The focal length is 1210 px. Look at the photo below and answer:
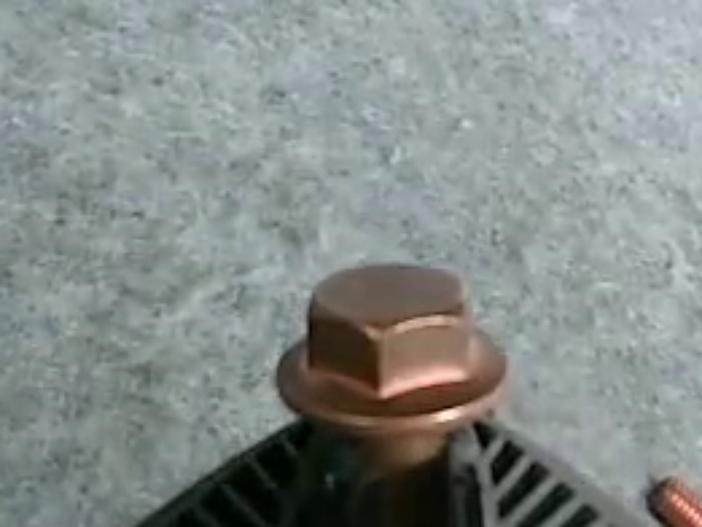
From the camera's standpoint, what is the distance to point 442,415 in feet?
0.34

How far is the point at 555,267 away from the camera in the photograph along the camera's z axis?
0.29 metres

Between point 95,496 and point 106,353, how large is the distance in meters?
0.03

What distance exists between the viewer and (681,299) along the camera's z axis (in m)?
0.31

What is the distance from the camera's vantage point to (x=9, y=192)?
0.23 metres

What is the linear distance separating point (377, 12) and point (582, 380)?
10.8cm

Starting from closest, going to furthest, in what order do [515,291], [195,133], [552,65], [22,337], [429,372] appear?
[429,372] < [22,337] < [195,133] < [515,291] < [552,65]

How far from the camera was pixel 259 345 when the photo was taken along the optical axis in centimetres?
23.4

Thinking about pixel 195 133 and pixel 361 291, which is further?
pixel 195 133

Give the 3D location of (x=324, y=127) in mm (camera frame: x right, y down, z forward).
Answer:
(-6, -31, 277)

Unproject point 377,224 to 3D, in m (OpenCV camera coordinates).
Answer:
(0.006, -0.009, 0.267)

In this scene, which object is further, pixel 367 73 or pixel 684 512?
pixel 367 73

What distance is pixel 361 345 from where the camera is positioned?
0.10 metres

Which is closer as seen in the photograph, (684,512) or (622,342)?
(684,512)

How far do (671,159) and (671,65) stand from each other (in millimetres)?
42

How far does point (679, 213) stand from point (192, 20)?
0.462 ft

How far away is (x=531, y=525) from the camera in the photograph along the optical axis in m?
0.10

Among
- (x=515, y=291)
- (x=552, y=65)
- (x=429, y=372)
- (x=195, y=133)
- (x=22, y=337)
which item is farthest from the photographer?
(x=552, y=65)

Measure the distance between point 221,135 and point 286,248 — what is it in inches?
1.15

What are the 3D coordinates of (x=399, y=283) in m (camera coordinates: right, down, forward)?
(0.004, 0.002, 0.110)

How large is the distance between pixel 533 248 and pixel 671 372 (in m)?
0.04

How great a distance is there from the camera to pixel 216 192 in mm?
250

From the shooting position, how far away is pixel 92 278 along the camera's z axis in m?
0.23
